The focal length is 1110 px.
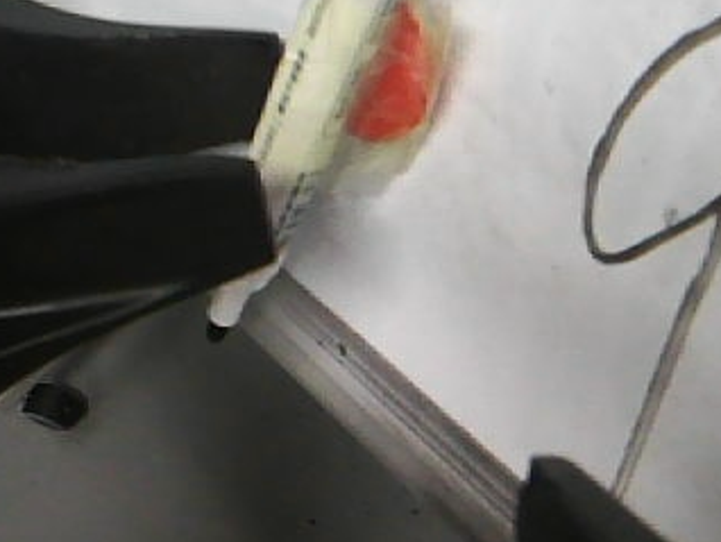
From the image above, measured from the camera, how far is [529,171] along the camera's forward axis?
20.3 centimetres

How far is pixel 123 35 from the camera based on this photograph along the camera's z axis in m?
0.22

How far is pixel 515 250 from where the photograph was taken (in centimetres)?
21.0

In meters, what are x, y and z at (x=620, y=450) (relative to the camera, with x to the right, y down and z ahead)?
(0.045, 0.032, 0.205)

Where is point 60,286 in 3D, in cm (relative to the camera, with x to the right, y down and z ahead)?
(-5.3, 0.3, 19.3)

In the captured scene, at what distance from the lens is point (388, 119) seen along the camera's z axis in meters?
0.22

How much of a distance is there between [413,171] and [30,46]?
0.271 ft

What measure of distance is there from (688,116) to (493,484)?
0.277ft

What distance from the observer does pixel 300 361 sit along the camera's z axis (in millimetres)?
257

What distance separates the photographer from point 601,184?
0.19 m

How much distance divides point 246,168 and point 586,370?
0.07m

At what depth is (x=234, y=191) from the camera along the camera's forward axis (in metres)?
0.19

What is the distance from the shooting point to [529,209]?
20.6 cm

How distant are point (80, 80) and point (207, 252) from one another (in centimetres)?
5.8

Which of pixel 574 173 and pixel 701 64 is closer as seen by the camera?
pixel 701 64

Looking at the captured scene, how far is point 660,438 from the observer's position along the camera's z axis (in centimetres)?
19.9

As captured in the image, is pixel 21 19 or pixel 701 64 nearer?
pixel 701 64

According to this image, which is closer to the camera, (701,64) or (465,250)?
(701,64)

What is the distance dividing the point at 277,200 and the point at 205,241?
30 millimetres

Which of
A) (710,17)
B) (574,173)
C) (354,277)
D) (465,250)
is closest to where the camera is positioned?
(710,17)

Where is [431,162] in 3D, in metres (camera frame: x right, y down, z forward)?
(0.014, -0.021, 0.219)

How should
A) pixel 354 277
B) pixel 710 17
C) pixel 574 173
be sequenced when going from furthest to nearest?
pixel 354 277 > pixel 574 173 > pixel 710 17

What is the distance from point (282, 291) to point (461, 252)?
0.06 metres
